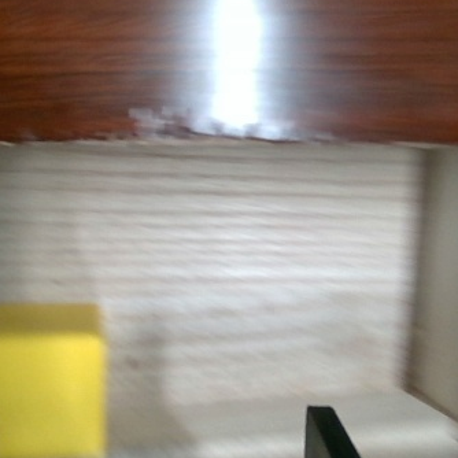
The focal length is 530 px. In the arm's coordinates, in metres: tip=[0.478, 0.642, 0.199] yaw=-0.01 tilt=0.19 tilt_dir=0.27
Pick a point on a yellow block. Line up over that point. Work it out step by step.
Yellow block: pixel (39, 354)
Where the gripper would land: (131, 342)
Offset right in the picture ≈ -0.037 m
Offset up in the picture ≈ 0.011 m (as if seen from straight overhead; perspective puts the point's pixel below the landing spot)
Picture right, in the arm's axes = (cos(yaw), sin(yaw)) = (cos(-0.01), sin(-0.01)) = (1.000, -0.010)
Picture up, in the arm's axes = (-sin(yaw), cos(yaw)) = (0.010, 1.000)
Move = offset right × picture right + offset up × picture up = -0.037 × (1.000, -0.010) + 0.011 × (0.010, 1.000) = (-0.037, 0.011) m
New position = tip + move = (0.478, 0.642) + (-0.037, 0.011) = (0.441, 0.653) m
Distance to move = √((-0.037)² + 0.011²) = 0.039 m
Already lined up (within 0.02 m)? 0.039 ≥ 0.02, so no
